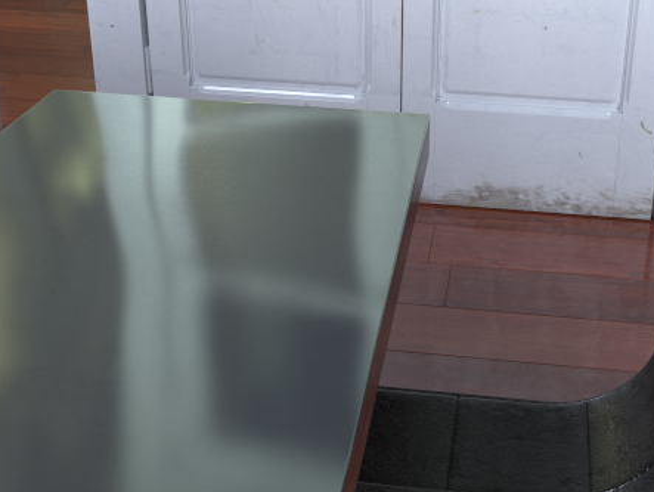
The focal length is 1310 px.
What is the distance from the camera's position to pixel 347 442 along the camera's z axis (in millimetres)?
1077

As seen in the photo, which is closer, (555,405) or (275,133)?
(555,405)

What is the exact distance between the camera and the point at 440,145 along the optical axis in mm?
2621

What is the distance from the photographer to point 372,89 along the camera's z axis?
2.58 metres

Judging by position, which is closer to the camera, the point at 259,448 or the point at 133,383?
the point at 259,448

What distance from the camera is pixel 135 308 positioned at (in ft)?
4.08

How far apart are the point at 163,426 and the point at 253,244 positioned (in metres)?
0.29

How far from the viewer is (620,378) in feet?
7.23

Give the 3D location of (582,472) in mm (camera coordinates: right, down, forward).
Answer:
(257, 226, 1330)

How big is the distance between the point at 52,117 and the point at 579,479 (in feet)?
2.46

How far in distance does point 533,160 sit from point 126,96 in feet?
3.86

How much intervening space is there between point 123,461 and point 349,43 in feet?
5.27

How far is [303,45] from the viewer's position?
8.43ft

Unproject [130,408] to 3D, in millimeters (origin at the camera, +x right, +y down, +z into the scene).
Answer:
(-165, 135, 1119)

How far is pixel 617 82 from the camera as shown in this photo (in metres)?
2.50

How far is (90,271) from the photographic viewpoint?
51.1 inches

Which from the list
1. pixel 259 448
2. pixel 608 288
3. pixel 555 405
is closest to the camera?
pixel 259 448

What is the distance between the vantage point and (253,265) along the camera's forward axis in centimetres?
130

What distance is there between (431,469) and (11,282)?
0.46 metres

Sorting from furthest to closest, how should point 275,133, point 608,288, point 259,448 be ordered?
point 608,288, point 275,133, point 259,448

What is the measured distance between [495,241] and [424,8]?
480mm

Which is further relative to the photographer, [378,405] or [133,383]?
[378,405]

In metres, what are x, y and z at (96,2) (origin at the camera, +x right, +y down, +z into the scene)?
(-0.46, -0.48, 2.57)
